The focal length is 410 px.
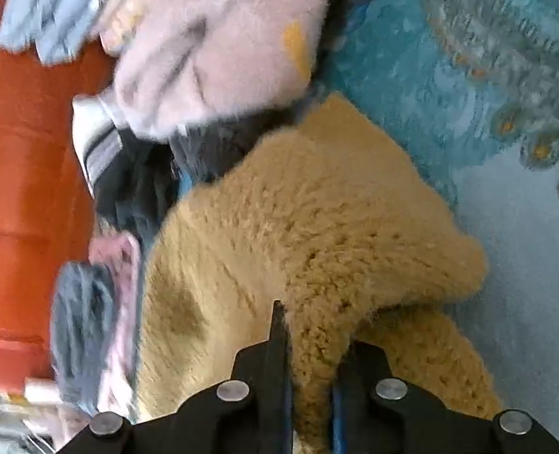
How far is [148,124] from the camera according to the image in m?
0.394

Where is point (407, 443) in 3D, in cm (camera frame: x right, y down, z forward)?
(2.2, 3.9, 6.3)

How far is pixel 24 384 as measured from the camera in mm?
886

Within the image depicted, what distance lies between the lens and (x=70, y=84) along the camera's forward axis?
3.512 ft

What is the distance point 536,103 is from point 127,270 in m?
0.620

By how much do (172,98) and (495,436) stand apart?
344 millimetres

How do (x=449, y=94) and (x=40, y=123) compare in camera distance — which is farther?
(x=40, y=123)

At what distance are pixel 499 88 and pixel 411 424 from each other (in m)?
0.190

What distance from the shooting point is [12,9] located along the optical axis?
799 mm

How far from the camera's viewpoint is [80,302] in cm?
59.7

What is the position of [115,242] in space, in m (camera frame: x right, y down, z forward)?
(-0.284, 0.029, 0.664)

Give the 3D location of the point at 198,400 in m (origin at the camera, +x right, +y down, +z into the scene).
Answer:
(-0.017, 0.037, 0.080)

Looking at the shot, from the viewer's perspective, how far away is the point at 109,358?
592 mm

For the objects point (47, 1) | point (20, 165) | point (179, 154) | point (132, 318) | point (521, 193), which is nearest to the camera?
point (521, 193)

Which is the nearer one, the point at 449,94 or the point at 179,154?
the point at 449,94

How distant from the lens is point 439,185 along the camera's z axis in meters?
0.214

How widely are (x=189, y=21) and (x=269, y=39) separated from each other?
7.4 centimetres

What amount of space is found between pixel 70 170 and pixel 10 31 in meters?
0.452

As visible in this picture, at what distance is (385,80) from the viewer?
0.264 m

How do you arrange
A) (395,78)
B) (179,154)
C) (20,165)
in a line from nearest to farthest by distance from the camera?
(395,78), (179,154), (20,165)

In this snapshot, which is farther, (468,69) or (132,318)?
(132,318)

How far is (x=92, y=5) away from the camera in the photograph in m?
0.835

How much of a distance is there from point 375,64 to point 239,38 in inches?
4.15
